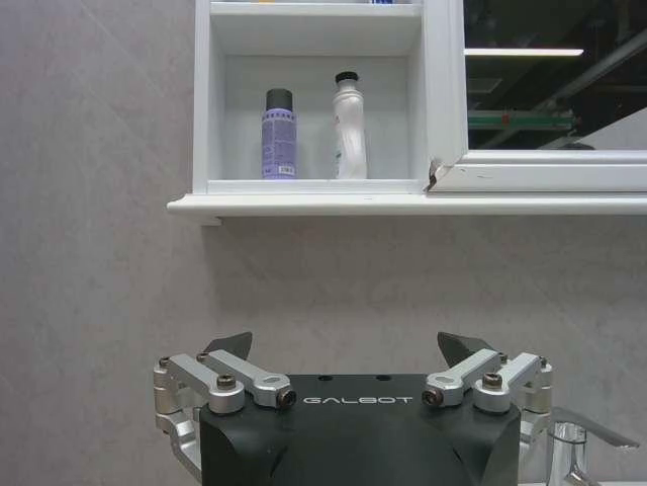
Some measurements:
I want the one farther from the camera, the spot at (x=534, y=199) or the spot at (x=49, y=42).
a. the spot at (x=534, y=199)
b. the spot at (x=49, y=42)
b. the spot at (x=49, y=42)
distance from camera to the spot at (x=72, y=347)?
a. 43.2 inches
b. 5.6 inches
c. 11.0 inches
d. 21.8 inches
d. 21.8 inches
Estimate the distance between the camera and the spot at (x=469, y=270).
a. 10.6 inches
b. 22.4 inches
b. 22.4 inches
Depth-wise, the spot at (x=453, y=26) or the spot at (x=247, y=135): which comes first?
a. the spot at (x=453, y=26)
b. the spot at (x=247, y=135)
a. the spot at (x=453, y=26)
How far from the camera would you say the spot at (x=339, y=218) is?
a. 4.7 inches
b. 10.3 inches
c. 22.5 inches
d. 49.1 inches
c. 22.5 inches
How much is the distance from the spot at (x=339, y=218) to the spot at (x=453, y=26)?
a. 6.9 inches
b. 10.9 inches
b. 10.9 inches
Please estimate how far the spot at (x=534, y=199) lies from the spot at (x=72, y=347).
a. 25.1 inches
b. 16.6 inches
a. 25.1 inches
